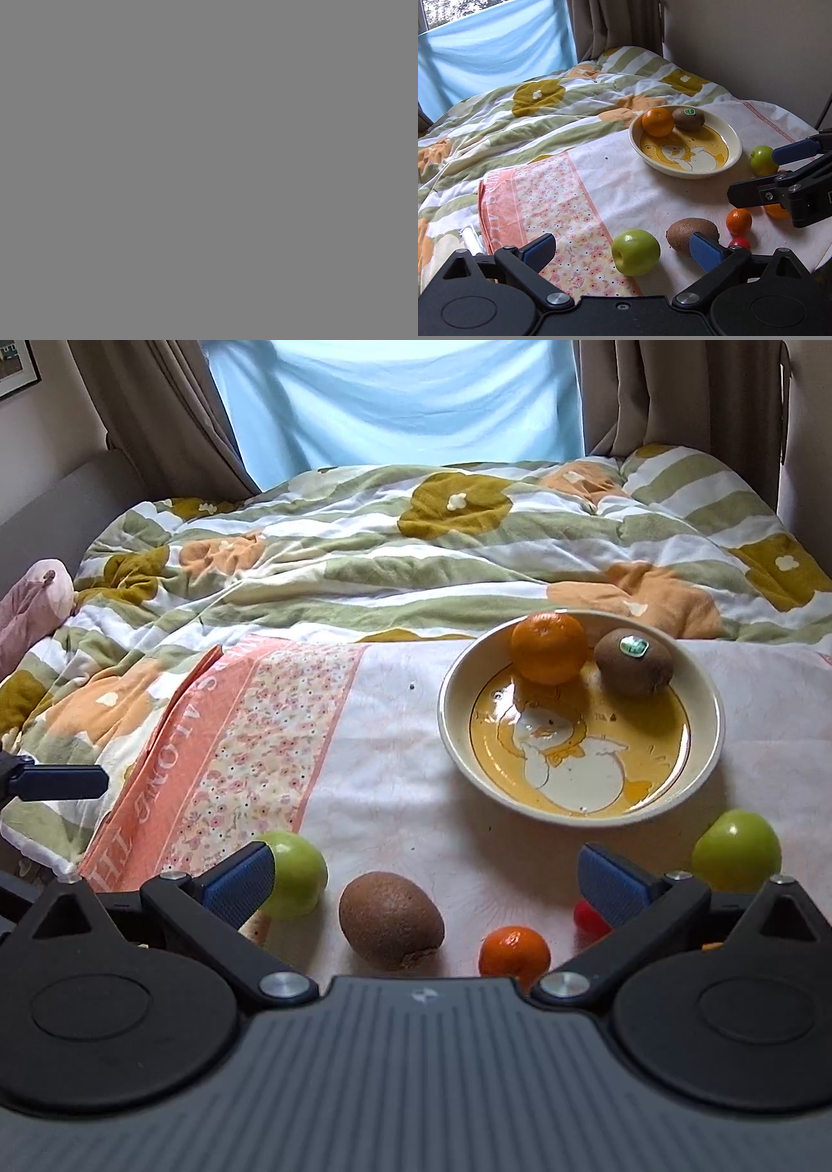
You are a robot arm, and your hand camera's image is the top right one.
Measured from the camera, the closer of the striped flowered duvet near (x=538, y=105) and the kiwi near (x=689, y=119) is the kiwi.
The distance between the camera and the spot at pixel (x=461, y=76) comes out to 106.1 centimeters.
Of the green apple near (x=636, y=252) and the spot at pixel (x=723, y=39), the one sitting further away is the spot at pixel (x=723, y=39).
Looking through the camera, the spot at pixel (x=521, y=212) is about 30.7 centimeters away.
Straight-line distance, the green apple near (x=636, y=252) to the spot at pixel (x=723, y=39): 119.6 centimeters.
